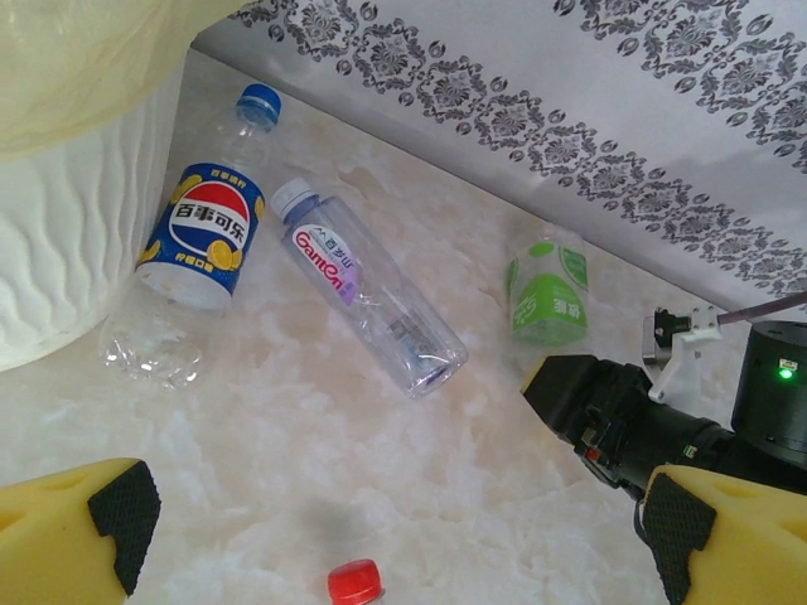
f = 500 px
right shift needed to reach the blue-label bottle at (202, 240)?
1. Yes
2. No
2.

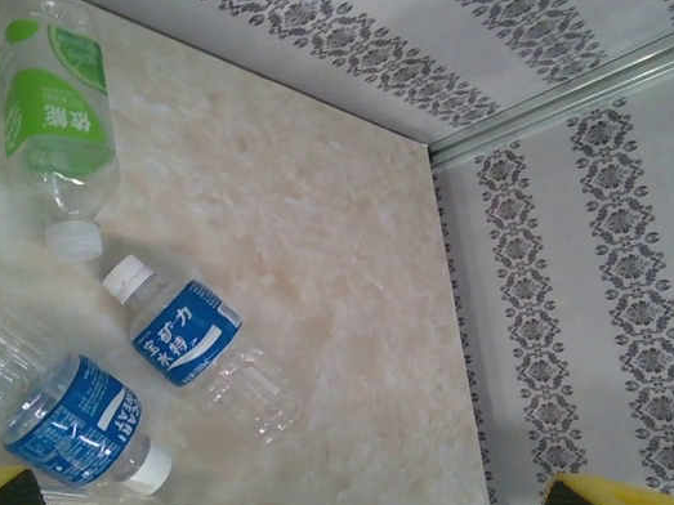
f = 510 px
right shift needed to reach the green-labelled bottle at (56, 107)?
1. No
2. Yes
1.

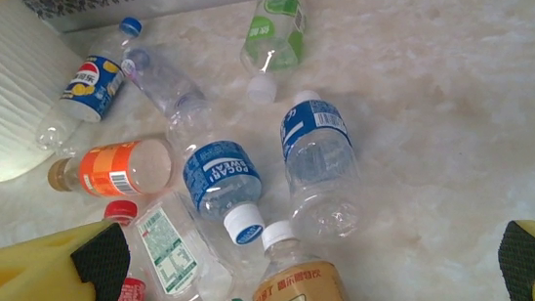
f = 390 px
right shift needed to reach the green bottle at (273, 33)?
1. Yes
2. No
2.

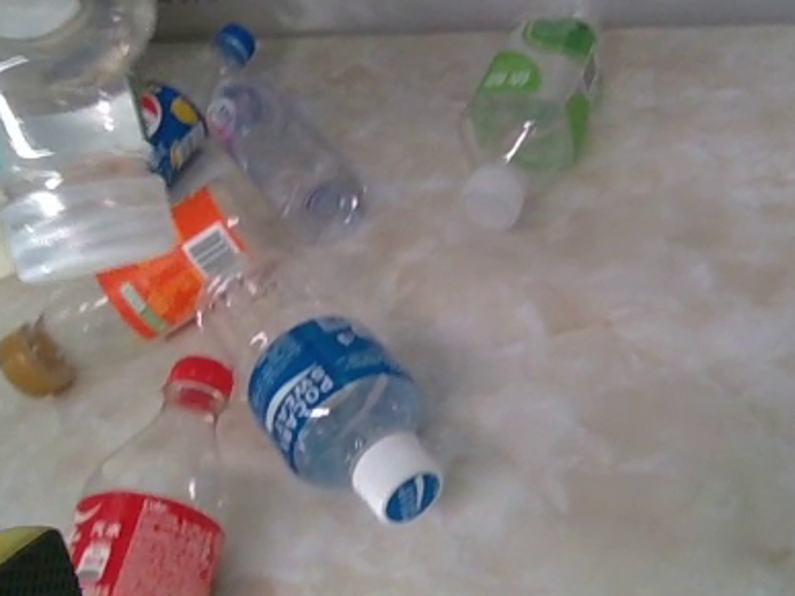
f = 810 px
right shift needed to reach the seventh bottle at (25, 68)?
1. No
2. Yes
1.

